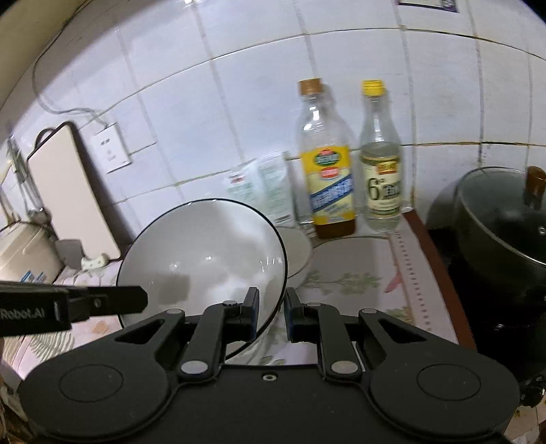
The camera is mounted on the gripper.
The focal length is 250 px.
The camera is 29 cm above the counter.
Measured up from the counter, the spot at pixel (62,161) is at 29 cm.
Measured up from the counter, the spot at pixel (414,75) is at 25 cm.
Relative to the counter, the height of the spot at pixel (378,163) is 13 cm.
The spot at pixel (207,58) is 34 cm above the counter.
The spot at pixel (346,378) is 22 cm above the counter.
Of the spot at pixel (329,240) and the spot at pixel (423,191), the spot at pixel (423,191) is higher.
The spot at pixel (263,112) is 22 cm above the counter.
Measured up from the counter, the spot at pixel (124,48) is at 43 cm.
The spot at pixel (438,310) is 0 cm above the counter.
